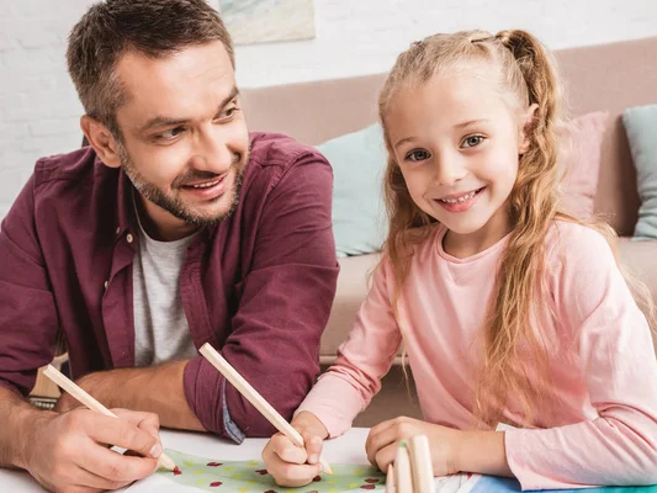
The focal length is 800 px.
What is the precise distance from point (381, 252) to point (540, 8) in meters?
2.27

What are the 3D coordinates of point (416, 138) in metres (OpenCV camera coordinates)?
(0.10, -0.13, 0.94)

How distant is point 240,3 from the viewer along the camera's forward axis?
11.2 ft

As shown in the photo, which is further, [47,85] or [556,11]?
[47,85]

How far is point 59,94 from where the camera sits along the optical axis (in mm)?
3865

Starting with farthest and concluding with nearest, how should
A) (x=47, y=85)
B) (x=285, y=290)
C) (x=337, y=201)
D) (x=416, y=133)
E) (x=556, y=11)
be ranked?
1. (x=47, y=85)
2. (x=556, y=11)
3. (x=337, y=201)
4. (x=285, y=290)
5. (x=416, y=133)

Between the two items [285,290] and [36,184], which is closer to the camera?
[285,290]

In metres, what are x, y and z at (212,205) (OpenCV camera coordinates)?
(-0.17, -0.06, 1.19)

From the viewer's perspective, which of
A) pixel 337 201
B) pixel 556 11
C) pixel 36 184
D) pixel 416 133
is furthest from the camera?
pixel 556 11

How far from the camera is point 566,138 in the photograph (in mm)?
1161

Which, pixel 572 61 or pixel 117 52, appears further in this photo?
pixel 572 61

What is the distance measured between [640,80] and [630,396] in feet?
5.86

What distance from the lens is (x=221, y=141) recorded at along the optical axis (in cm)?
116

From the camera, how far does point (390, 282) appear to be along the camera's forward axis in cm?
106

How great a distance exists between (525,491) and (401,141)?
421 mm

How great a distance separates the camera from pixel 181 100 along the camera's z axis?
3.67 ft

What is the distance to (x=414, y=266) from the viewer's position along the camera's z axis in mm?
1050

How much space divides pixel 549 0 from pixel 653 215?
4.08 feet

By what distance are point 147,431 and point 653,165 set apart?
5.61 ft

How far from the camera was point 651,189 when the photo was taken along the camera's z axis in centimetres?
216

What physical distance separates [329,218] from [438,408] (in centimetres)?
37

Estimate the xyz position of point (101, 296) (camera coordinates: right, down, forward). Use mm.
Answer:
(-359, 79, 1269)

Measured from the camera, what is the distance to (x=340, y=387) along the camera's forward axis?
39.6 inches
